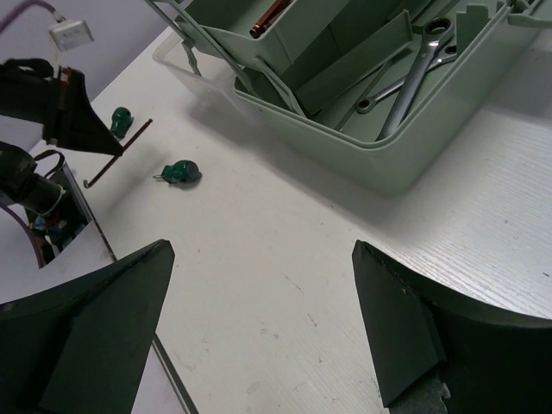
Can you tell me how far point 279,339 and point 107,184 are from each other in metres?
0.448

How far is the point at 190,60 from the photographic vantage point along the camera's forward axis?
1.429 feet

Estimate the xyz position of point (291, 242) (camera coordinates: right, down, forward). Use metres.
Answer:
(0.017, 0.034, 0.378)

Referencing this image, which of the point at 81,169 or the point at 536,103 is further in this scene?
the point at 81,169

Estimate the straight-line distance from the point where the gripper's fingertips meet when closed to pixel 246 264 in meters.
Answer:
0.246

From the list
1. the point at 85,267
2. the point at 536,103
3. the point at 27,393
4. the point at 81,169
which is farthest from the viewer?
the point at 81,169

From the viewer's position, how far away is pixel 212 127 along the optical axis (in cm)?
54.8

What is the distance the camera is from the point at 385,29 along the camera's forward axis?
41.3 cm

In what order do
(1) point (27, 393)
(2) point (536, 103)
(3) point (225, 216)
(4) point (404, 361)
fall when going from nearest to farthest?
(1) point (27, 393), (4) point (404, 361), (2) point (536, 103), (3) point (225, 216)

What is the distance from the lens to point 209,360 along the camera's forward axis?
1.152 ft

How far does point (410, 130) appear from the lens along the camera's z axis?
25.8 centimetres

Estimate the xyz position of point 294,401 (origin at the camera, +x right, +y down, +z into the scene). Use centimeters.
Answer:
(1.6, 16.7, 29.6)

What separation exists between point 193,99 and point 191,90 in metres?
0.020

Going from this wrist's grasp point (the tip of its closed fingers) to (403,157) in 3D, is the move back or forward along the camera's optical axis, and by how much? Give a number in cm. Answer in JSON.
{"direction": "forward", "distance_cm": 13.5}

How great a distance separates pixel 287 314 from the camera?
13.34 inches

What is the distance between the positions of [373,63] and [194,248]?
0.333 metres

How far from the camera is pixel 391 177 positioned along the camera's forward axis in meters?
0.307

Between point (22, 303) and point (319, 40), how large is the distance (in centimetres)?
43.5

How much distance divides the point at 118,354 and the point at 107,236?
1.578 feet

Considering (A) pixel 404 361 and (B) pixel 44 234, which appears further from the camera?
(B) pixel 44 234

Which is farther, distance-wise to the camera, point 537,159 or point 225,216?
point 225,216

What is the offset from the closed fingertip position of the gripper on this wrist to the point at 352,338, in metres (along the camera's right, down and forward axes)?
(0.074, 0.097, 0.152)

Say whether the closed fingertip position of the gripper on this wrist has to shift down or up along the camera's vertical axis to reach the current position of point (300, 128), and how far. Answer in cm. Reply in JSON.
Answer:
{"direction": "up", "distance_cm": 9.6}

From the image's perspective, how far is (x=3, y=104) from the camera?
391mm

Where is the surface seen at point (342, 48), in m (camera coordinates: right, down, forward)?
(0.088, -0.216, 0.443)

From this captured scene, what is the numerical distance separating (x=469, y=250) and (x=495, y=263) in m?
0.022

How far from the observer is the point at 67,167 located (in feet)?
2.302
